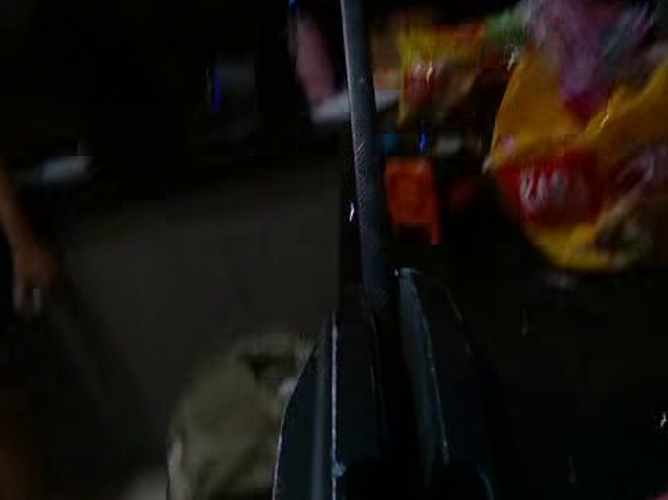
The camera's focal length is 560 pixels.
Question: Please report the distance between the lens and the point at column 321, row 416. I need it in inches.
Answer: 2.9 in

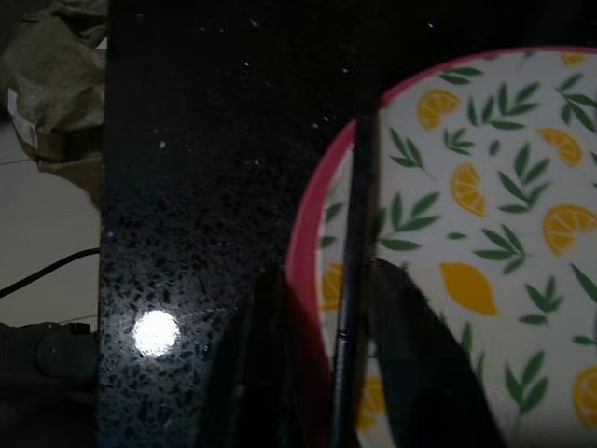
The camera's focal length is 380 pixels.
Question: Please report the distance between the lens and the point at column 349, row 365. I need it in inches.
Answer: 4.2 in

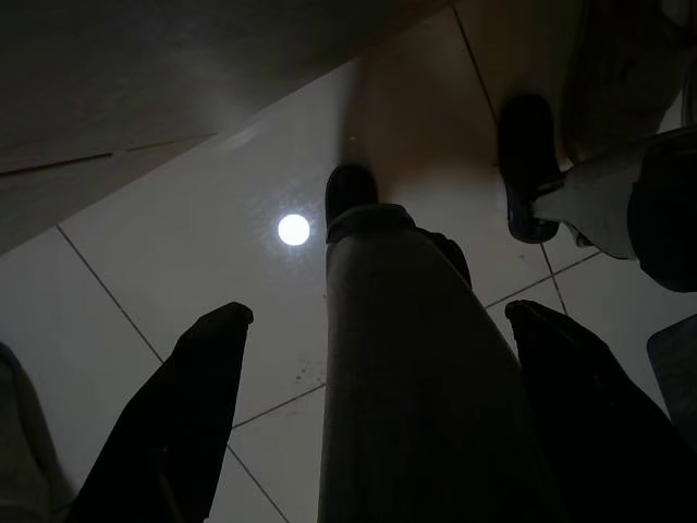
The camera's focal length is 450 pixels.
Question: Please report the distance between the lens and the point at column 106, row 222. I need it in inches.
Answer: 22.2 in

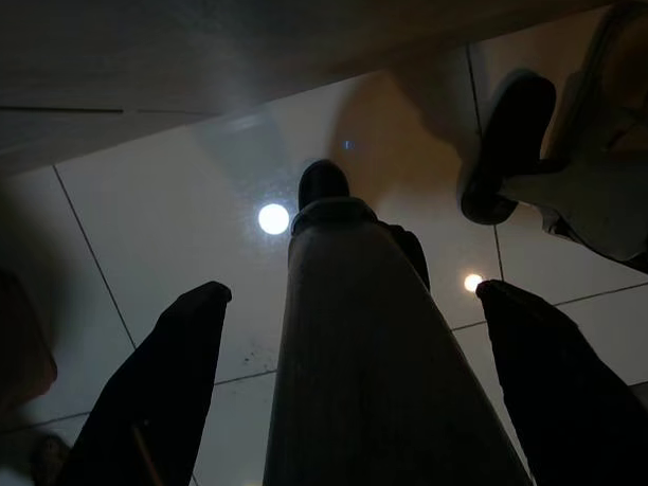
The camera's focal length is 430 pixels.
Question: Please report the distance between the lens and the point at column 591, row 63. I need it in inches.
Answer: 19.7 in

